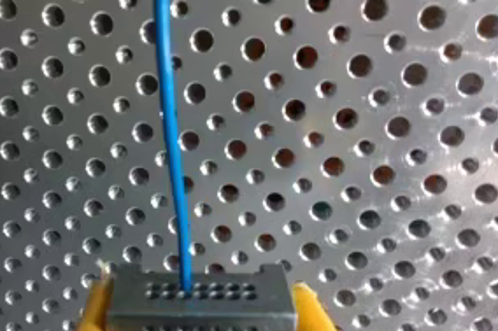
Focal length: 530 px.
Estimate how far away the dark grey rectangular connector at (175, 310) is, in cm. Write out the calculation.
Actual span ≈ 3.9 cm
Endpoints: (109, 311), (293, 309)
Span in the image = √((293 − 109)² + (311 − 309)²) = 184 px
Distance from the camera = focal length × actual span / span in the image = 530 × 3.9 / 184 = 11.2 cm
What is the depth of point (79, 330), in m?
0.117
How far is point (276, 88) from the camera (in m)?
0.208
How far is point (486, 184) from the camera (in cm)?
21.2
